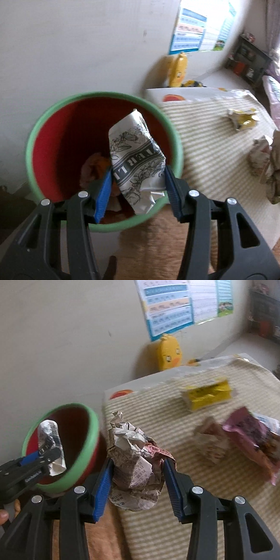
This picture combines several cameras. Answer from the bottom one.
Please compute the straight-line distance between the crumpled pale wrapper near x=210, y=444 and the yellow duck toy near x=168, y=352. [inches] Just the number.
23.8
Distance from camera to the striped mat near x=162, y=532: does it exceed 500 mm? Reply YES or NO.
NO
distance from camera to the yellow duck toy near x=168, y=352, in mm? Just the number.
678
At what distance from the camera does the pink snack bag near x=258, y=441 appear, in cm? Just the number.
16.8
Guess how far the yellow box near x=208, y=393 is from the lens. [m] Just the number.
0.291
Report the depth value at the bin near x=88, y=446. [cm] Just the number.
26.7
